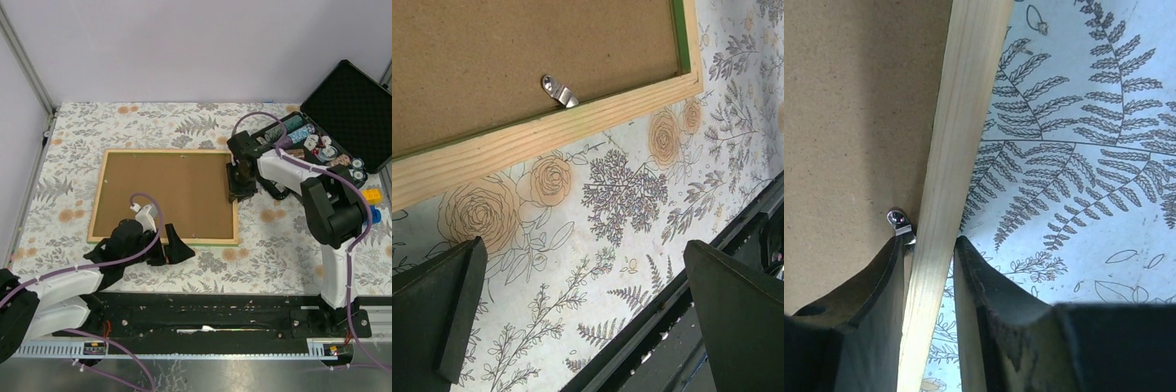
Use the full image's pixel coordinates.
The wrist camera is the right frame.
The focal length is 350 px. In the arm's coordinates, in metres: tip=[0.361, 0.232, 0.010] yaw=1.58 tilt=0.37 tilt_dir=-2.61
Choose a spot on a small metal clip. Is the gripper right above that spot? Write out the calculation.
Small metal clip: at (900, 222)
Spot straight below the gripper: (928, 243)
Error right in the picture: about -0.012 m
Error up in the picture: about 0.009 m
Picture right, in the arm's axes = (cos(yaw), sin(yaw)) = (cos(1.58), sin(1.58)) = (-0.009, 1.000)
Picture up, in the arm's axes = (-sin(yaw), cos(yaw)) = (-1.000, -0.009)
Move = error right * picture right + error up * picture up = -0.012 * (-0.009, 1.000) + 0.009 * (-1.000, -0.009) = (-0.009, -0.012) m
New position = tip + move = (0.361, 0.232) + (-0.009, -0.012) = (0.352, 0.220) m
Distance to move = sqrt((-0.009)^2 + (-0.012)^2) = 0.015 m
Lined up (within 0.02 m)? 0.015 < 0.02, so yes
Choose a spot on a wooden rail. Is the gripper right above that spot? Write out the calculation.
Wooden rail: at (965, 98)
Spot straight below the gripper: (928, 243)
Error right in the picture: about 0.013 m
Error up in the picture: about 0.063 m
Picture right, in the arm's axes = (cos(yaw), sin(yaw)) = (cos(1.58), sin(1.58)) = (-0.009, 1.000)
Picture up, in the arm's axes = (-sin(yaw), cos(yaw)) = (-1.000, -0.009)
Move = error right * picture right + error up * picture up = 0.013 * (-0.009, 1.000) + 0.063 * (-1.000, -0.009) = (-0.063, 0.012) m
New position = tip + move = (0.361, 0.232) + (-0.063, 0.012) = (0.298, 0.244) m
Distance to move = sqrt((-0.063)^2 + 0.012^2) = 0.064 m
Lined up (within 0.02 m)? 0.064 >= 0.02, so no
